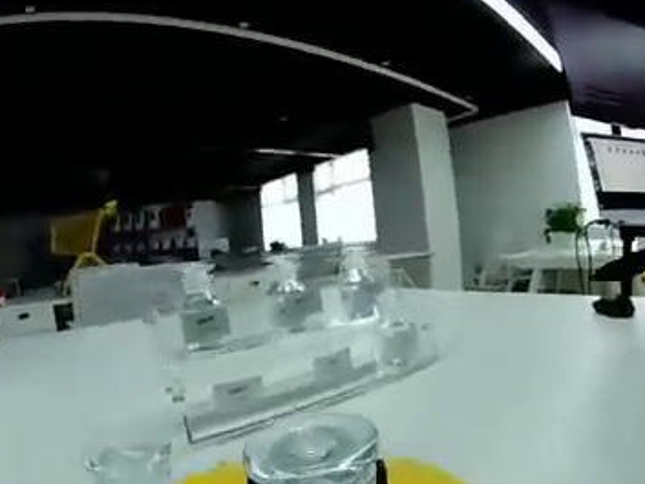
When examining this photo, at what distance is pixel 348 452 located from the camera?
0.091 meters

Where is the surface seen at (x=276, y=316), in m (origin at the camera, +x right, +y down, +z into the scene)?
(-0.051, 0.083, 0.422)

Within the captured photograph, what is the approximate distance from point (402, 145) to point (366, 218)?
4.236 feet

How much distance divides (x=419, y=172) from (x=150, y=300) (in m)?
3.907

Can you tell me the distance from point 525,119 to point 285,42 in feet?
11.667

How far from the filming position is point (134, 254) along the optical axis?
483.2cm

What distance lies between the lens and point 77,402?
387 millimetres

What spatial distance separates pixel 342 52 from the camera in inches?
133.09

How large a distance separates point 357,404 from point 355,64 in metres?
3.770

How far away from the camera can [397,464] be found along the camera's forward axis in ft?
0.301

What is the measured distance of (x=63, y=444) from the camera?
0.896 ft

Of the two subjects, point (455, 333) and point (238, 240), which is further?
point (238, 240)

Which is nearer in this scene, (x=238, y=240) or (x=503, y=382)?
(x=503, y=382)

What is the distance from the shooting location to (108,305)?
1036mm

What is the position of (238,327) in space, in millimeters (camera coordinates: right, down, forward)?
(-88, 89, 390)

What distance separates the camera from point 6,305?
5.771 feet

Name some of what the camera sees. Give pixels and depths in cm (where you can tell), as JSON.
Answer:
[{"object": "transparent reagent rack", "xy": [295, 377]}, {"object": "white table", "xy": [560, 393], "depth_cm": 31.9}]

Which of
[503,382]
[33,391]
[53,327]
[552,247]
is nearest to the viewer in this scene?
[503,382]
